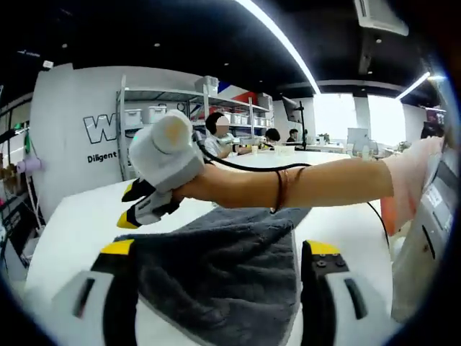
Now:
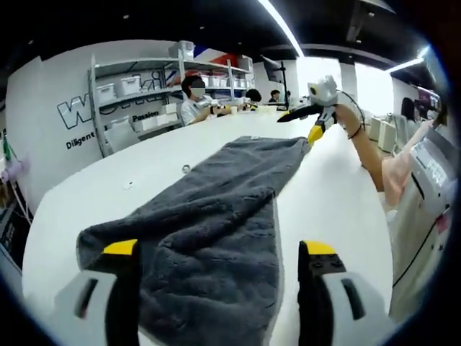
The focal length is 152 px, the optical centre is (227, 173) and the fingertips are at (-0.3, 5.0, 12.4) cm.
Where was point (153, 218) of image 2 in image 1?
[195, 236]
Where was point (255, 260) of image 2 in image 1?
[278, 273]
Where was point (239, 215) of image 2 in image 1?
[265, 239]
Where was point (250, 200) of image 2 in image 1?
[273, 229]
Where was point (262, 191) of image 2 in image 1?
[283, 223]
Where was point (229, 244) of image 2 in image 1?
[257, 262]
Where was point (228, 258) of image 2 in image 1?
[258, 272]
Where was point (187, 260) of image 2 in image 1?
[225, 273]
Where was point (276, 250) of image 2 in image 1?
[294, 267]
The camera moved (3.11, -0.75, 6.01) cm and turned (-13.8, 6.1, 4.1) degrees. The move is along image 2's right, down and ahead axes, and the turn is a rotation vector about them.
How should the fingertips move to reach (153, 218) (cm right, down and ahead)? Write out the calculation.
Same point in image 1: (195, 236)
Lens distortion: too large to triangulate
Depth by eye ≈ 20.1 cm
Right of the camera ≈ -11.0 cm
Down from the camera ≈ 6.7 cm
Offset = (right, down, depth) − fingertips = (-11.0, 6.7, 20.1) − (-0.3, 5.0, 12.4) = (-10.7, 1.7, 7.7) cm
If I closed now, would that point be between the fingertips? no
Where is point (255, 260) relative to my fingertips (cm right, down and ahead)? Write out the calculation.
Same point in image 1: (278, 273)
Lens distortion: too large to triangulate
Depth by eye ≈ 15.8 cm
Right of the camera ≈ 3.3 cm
Down from the camera ≈ 10.4 cm
Offset = (right, down, depth) − fingertips = (3.3, 10.4, 15.8) − (-0.3, 5.0, 12.4) = (3.6, 5.4, 3.4) cm
If I closed now, would that point be between the fingertips? no
